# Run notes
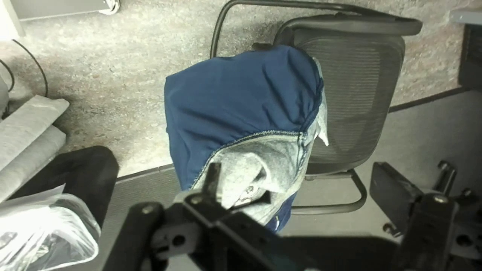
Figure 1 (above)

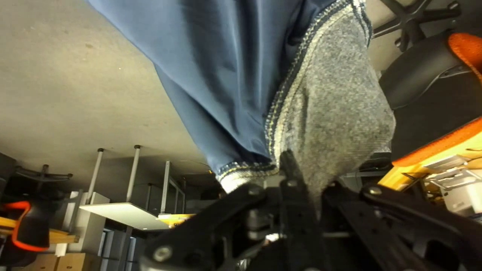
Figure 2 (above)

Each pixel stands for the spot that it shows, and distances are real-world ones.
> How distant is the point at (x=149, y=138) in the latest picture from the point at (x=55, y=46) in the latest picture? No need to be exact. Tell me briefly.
My estimate is 141 centimeters.
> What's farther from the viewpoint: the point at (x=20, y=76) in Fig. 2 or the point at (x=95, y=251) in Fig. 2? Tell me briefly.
The point at (x=95, y=251) in Fig. 2 is the farther one.
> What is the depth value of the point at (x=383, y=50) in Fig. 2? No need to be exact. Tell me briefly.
It's roughly 206 centimeters from the lens.
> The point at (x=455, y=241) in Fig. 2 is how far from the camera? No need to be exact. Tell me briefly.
The point at (x=455, y=241) in Fig. 2 sits about 9 centimeters away.
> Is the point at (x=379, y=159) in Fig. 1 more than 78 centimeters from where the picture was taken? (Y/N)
Y
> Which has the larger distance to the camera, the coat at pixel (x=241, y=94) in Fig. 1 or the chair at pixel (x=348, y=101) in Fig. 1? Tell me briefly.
Farther: the chair
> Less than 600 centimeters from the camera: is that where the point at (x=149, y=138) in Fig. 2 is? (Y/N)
Y
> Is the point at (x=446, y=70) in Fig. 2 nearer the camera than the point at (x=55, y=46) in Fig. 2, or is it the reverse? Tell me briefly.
The closer one is the point at (x=446, y=70) in Fig. 2.
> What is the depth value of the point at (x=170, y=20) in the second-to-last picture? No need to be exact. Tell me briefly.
About 119 centimeters.
